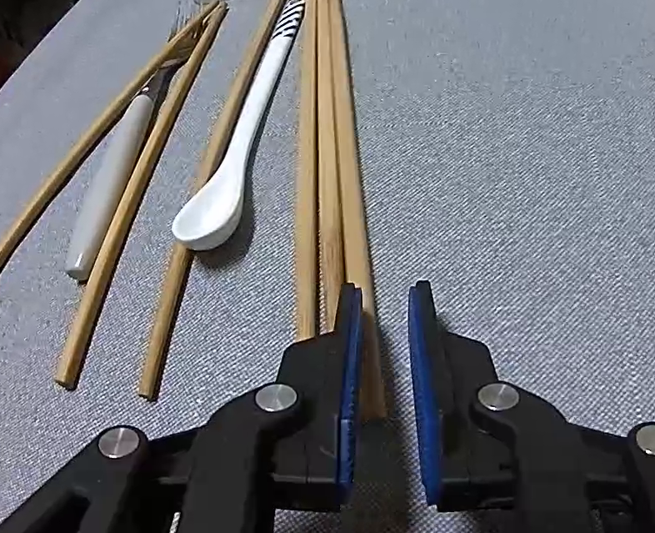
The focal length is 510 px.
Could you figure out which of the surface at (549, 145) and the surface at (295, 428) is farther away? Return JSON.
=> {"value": "surface at (549, 145)"}
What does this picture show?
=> A black robotic gripper with blue pads is positioned over a grey fabric surface with wooden sticks, a white spoon and a pale-handled fork on it.
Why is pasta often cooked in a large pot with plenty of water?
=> Plenty of water gives the pasta room to move, which helps keep it from sticking together.
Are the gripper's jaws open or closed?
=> Open
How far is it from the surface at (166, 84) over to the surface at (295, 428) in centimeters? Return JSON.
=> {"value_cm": 21.9}
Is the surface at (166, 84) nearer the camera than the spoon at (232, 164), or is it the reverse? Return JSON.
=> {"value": "spoon at (232, 164)"}
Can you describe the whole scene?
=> Several plain wooden sticks that look like chopsticks lie on a woven grey fabric surface, some spread out and some side by side. A white spoon with a black-and-white patterned handle rests on one stick, and a fork with a pale handle lies among the sticks on the left. The two jaws of a black gripper reach in from the bottom.
